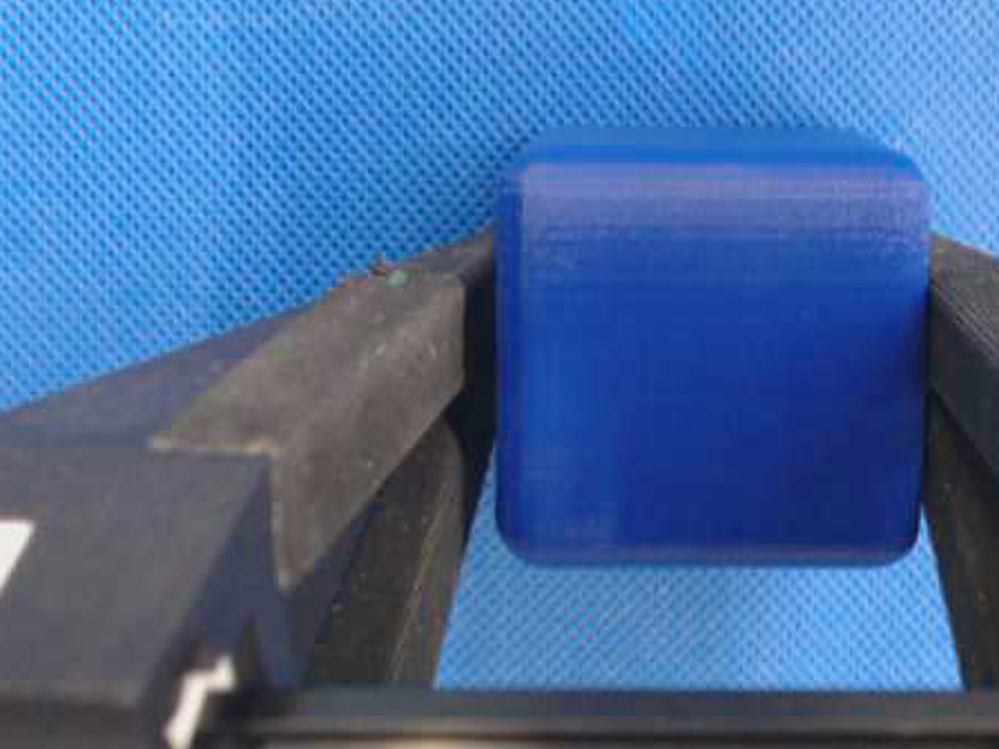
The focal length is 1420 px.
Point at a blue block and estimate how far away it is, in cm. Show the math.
Position in the image: (714, 288)
Opposite edges: (498, 346), (922, 346)
Size in the image = 922 - 498 = 424 px
Physical size ≈ 4.1 cm
Distance from the camera = focal length * physical size / size in the image = 1420 * 4.1 / 424 = 13.7 cm
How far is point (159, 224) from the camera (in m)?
0.167
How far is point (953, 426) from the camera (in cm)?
14.1
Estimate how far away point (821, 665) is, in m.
0.181
